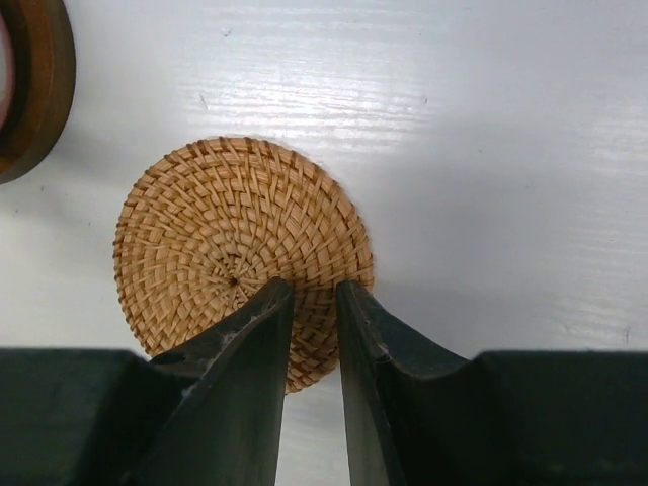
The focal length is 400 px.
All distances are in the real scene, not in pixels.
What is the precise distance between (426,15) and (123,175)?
0.132 meters

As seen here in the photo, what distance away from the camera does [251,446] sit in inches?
2.51

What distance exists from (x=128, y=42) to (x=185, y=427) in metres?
0.160

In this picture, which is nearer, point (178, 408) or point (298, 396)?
point (178, 408)

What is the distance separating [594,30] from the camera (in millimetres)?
129

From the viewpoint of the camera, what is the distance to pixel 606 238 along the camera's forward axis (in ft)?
0.454

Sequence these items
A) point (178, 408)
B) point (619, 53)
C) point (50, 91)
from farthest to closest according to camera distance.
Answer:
point (50, 91) → point (619, 53) → point (178, 408)

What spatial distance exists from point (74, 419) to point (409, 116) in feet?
0.446

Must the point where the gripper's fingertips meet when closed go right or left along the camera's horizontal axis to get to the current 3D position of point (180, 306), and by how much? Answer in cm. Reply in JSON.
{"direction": "left", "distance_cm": 5.5}

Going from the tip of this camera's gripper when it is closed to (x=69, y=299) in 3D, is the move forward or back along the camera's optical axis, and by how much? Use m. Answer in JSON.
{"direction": "forward", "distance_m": 0.028}

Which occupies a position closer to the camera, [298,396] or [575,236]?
[575,236]

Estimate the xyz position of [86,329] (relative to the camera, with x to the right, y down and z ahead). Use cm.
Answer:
(-10.6, 4.1, 17.9)

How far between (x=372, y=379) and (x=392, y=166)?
0.328 feet

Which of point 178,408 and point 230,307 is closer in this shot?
point 178,408

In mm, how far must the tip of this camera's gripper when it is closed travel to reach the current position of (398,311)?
34

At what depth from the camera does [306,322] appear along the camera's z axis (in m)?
0.157

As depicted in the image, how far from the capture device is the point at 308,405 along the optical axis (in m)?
0.167

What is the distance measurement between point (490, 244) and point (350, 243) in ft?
0.167

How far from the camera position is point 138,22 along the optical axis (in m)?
0.152

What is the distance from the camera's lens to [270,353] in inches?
3.40

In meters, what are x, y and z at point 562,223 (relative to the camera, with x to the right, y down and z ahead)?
(0.086, -0.006, 0.140)

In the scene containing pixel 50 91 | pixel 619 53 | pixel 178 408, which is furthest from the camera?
pixel 50 91

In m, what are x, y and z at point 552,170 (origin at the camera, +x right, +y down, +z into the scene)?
(0.081, -0.024, 0.138)

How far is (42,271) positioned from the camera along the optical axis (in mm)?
177

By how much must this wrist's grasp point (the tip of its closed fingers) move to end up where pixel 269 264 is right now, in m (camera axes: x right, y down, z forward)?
(-0.017, -0.009, 0.005)

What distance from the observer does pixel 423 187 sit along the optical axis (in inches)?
5.73

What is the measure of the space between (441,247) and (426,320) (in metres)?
0.029
